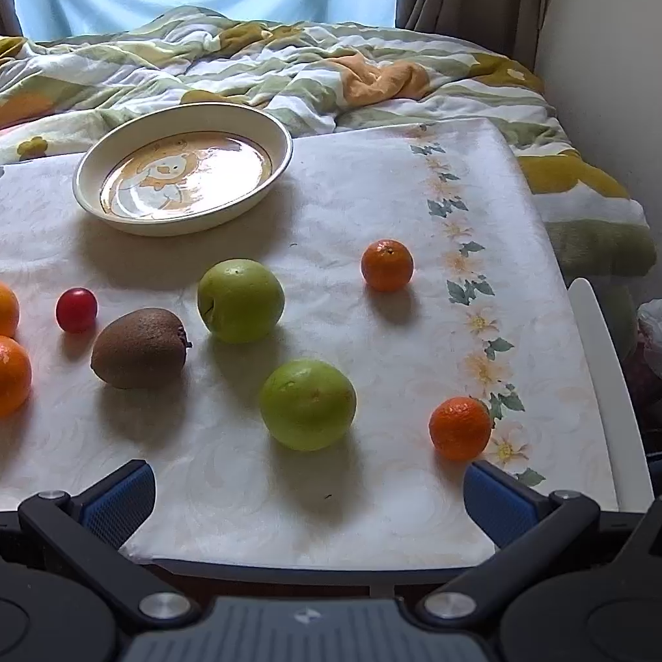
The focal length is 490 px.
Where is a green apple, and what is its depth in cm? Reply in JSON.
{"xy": [307, 403], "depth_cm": 24.8}
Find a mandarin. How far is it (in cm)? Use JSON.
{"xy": [459, 426], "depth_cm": 25.5}
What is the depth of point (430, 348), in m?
0.317
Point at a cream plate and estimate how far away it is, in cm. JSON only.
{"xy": [282, 139], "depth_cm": 41.1}
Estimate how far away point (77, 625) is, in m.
0.049
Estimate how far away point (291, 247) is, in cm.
37.1
